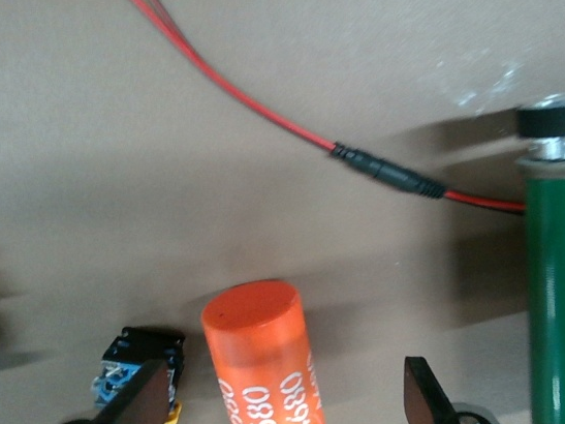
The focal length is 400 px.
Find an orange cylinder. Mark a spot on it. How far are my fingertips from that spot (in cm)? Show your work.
Where the fingertips would meet: at (289, 366), depth ≈ 16.4 cm
Orange cylinder: at (254, 327), depth ≈ 17.1 cm
Ahead = object depth − fingertip depth = 17.1 − 16.4 = 0.7 cm
Right of the fingertips ≈ -1.5 cm
Down from the fingertips ≈ -1.4 cm
Total distance = √(ahead² + right² + down²) = √(0.7² + (-1.5)² + (-1.4)²) = 2.2 cm
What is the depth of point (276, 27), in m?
0.176
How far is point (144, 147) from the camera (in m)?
0.183
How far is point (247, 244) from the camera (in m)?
0.203
